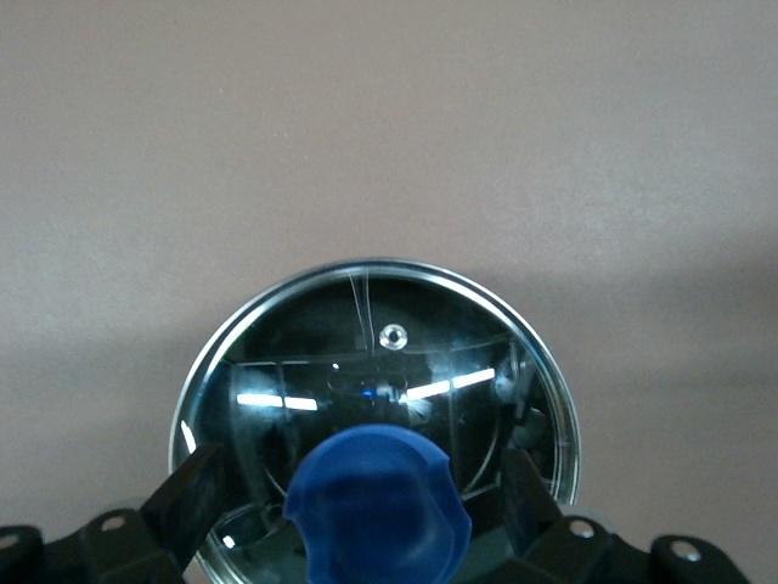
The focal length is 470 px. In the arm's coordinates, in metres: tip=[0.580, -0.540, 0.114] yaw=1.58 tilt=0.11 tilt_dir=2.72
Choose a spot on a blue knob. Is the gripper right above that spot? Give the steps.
Blue knob: at (373, 504)
Where the gripper would land: (363, 475)
Gap right in the image ≈ 0.004 m
Gap up in the image ≈ -0.003 m
Image right, in the arm's axes = (cos(yaw), sin(yaw)) = (cos(1.58), sin(1.58)) = (-0.009, 1.000)
Image up, in the arm's axes = (-sin(yaw), cos(yaw)) = (-1.000, -0.009)
Move = gap right × image right + gap up × image up = 0.004 × (-0.009, 1.000) + (-0.003) × (-1.000, -0.009) = (0.003, 0.004) m
New position = tip + move = (0.580, -0.540) + (0.003, 0.004) = (0.583, -0.536) m
Length of the move = √(0.003² + 0.004²) = 0.005 m
Lined up (within 0.02 m)? 0.005 < 0.02, so yes
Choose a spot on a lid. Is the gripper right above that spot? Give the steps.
Lid: at (401, 343)
Where the gripper would land: (363, 475)
Gap right in the image ≈ 0.016 m
Gap up in the image ≈ 0.043 m
Image right, in the arm's axes = (cos(yaw), sin(yaw)) = (cos(1.58), sin(1.58)) = (-0.009, 1.000)
Image up, in the arm's axes = (-sin(yaw), cos(yaw)) = (-1.000, -0.009)
Move = gap right × image right + gap up × image up = 0.016 × (-0.009, 1.000) + 0.043 × (-1.000, -0.009) = (-0.043, 0.016) m
New position = tip + move = (0.580, -0.540) + (-0.043, 0.016) = (0.537, -0.524) m
Length of the move = √((-0.043)² + 0.016²) = 0.046 m
Lined up (within 0.02 m)? 0.046 ≥ 0.02, so no
